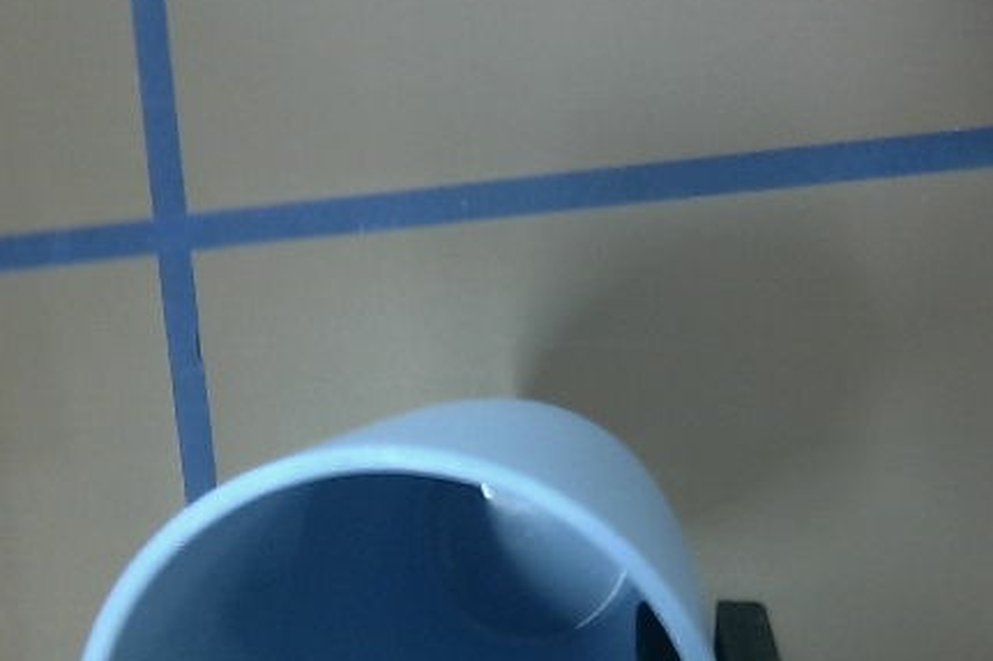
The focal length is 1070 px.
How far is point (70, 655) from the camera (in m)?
0.281
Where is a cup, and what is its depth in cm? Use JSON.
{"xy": [312, 639], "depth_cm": 18.3}
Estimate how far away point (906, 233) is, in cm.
25.1
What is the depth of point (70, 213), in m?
0.277
